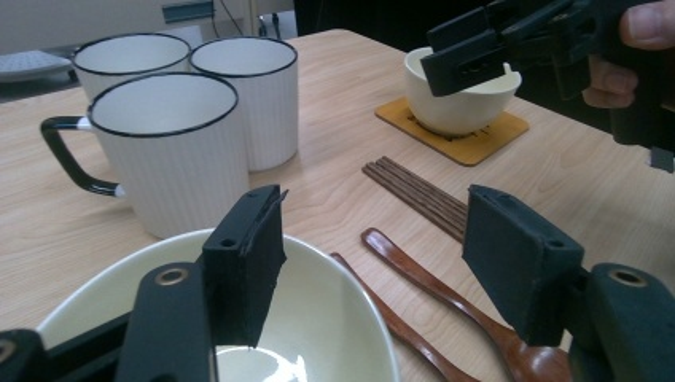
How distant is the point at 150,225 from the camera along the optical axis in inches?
9.56

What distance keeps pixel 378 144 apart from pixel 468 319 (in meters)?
0.201

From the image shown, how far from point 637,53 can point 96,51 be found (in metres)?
0.376

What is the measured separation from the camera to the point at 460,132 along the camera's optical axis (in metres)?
0.364

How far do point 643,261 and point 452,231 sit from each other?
0.148 m

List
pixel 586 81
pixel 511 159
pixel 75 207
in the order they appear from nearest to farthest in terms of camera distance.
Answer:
1. pixel 586 81
2. pixel 75 207
3. pixel 511 159

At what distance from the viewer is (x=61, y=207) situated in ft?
0.892

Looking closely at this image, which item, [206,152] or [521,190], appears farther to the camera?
[521,190]

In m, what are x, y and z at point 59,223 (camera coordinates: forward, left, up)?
(0.260, 0.212, -0.025)

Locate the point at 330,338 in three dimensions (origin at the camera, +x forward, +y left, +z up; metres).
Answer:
(0.154, 0.004, -0.066)

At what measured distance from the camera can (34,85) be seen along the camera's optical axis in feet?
5.130

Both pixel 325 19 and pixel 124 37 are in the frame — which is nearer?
pixel 124 37

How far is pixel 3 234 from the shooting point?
24.9 cm

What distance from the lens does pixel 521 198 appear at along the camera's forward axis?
31.5 cm

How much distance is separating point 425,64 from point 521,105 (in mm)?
334

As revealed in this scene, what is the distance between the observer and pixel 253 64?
0.321 m

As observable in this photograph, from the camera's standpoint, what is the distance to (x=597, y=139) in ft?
1.329

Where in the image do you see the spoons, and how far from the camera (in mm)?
(444, 300), 223 mm
